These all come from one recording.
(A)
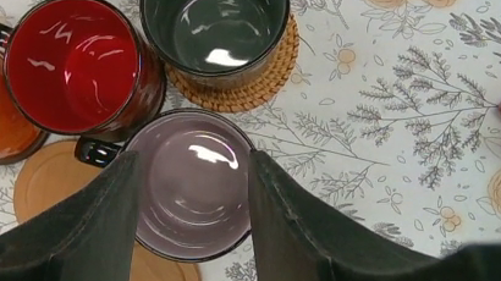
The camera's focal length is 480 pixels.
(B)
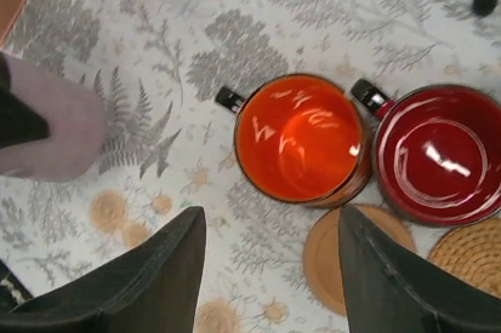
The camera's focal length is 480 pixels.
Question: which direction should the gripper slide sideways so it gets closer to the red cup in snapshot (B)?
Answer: right

